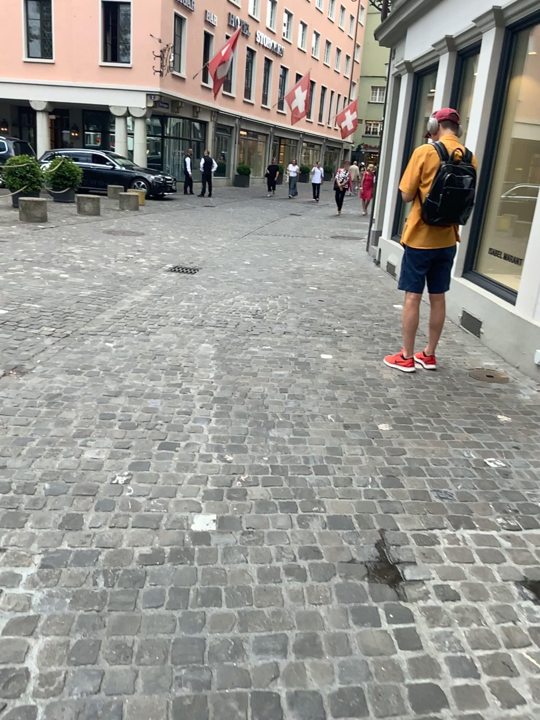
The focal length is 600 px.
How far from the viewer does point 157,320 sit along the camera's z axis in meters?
5.00

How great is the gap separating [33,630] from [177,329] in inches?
127

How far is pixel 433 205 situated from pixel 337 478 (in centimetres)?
200

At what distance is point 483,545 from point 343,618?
70cm

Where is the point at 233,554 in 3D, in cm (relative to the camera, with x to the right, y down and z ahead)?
(-13, 71, 212)

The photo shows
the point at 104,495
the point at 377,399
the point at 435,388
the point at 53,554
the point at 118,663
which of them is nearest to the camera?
the point at 118,663

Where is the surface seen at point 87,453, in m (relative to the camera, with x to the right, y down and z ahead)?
(-0.84, 0.47, 2.78)

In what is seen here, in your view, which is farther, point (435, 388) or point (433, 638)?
point (435, 388)

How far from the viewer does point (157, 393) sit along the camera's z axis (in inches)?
138

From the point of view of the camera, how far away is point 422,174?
377cm

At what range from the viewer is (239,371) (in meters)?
3.98

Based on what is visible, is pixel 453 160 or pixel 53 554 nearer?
pixel 53 554

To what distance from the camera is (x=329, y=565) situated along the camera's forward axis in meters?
2.08

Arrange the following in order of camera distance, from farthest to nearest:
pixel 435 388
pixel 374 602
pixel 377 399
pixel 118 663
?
pixel 435 388 → pixel 377 399 → pixel 374 602 → pixel 118 663

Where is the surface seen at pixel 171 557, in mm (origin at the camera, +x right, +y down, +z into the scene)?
(-339, 713, 2088)

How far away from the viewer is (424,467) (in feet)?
9.23

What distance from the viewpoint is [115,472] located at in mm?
2613

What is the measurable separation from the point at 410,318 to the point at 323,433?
4.48ft

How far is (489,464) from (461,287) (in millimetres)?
2290

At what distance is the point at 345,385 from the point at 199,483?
1536 mm

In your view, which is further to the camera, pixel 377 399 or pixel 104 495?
pixel 377 399

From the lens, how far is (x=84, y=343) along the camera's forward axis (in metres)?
4.29

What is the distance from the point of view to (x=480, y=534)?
231 centimetres
